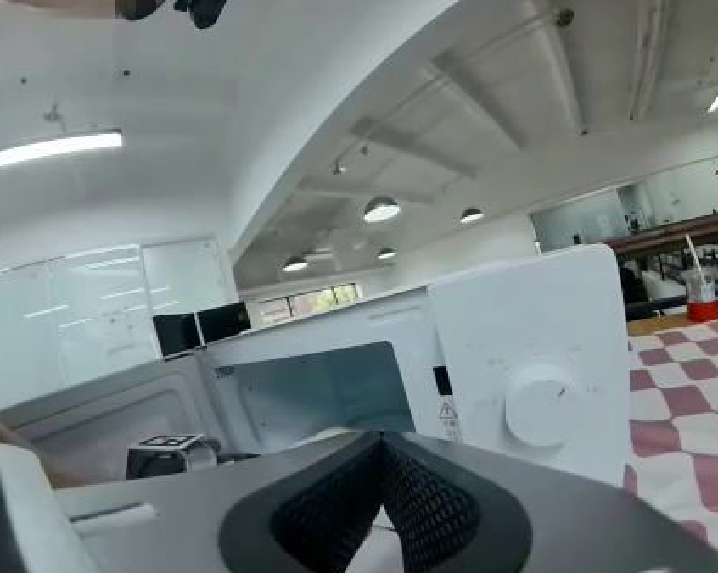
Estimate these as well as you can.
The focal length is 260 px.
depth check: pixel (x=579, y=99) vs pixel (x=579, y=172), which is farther Pixel (x=579, y=172)
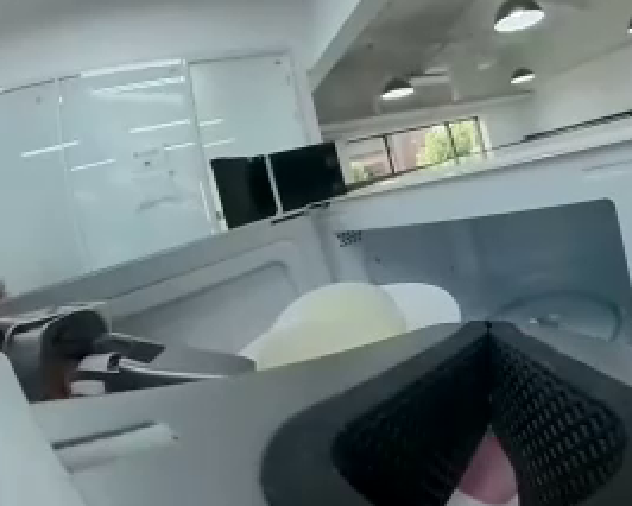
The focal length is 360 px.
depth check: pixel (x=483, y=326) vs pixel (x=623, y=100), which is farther Pixel (x=623, y=100)
